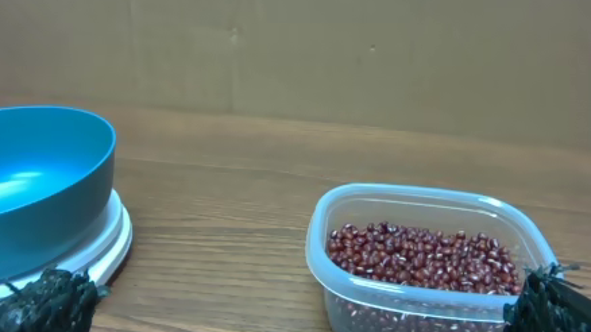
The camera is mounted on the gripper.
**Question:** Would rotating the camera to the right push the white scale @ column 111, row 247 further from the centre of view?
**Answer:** Yes.

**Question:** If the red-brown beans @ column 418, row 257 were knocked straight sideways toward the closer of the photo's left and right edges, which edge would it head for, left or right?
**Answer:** Right.

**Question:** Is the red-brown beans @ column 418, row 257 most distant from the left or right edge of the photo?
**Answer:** Left.

